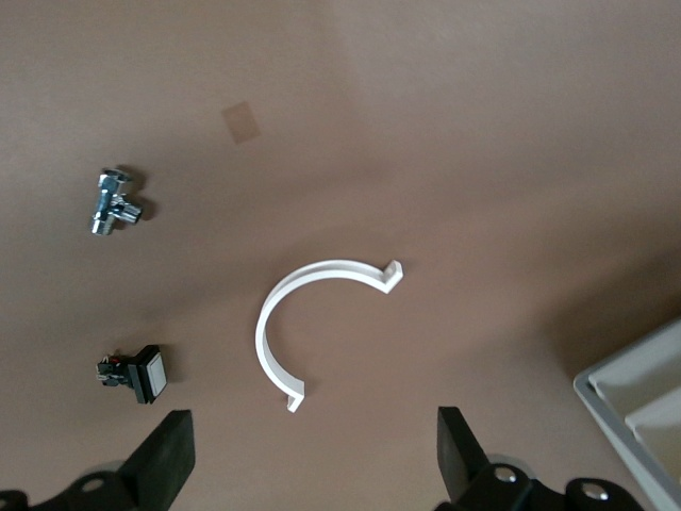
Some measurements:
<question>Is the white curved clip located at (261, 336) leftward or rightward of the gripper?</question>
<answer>left</answer>
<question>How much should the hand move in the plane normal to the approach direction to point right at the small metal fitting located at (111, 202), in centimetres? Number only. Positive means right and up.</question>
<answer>(-18.8, 9.4)</answer>
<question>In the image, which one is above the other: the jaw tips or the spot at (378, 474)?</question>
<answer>the jaw tips</answer>
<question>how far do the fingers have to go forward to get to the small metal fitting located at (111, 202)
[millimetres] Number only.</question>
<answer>193</answer>
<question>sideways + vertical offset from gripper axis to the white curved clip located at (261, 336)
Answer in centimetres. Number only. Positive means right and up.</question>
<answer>(-7.2, -3.5)</answer>
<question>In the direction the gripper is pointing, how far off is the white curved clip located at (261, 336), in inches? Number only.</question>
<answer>9.5</answer>
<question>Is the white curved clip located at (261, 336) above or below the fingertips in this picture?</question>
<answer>above</answer>
